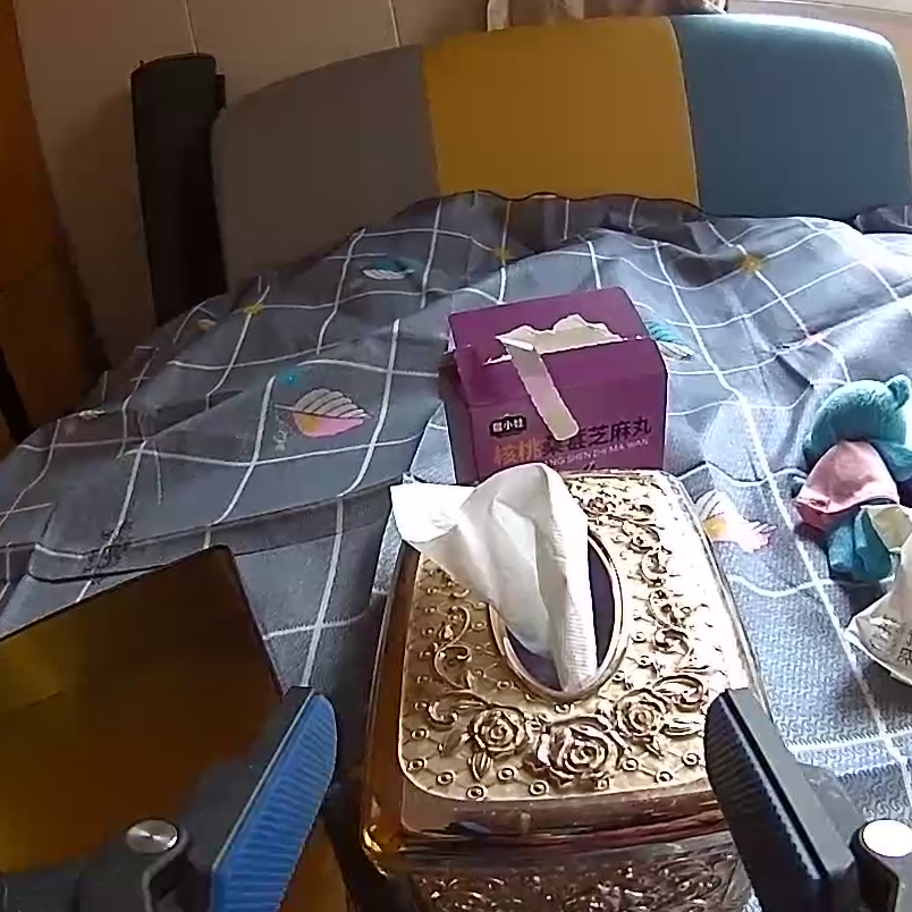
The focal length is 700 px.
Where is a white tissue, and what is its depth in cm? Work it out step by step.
Position in the image: (523, 558)
Endpoints: (480, 600), (578, 501)
Span in the image = √((578 - 480)² + (600 - 501)²) = 139 px
Actual span ≈ 4.2 cm
Depth = focal length × actual span / span in the image = 700 × 4.2 / 139 = 21.2 cm
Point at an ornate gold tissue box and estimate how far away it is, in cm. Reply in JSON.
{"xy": [568, 717], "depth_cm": 18.8}
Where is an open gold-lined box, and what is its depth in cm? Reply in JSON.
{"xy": [69, 740], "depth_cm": 32.9}
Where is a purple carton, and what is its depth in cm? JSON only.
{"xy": [557, 399], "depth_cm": 31.6}
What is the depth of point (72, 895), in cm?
6.3
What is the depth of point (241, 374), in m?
0.683
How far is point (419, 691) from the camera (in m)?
0.204
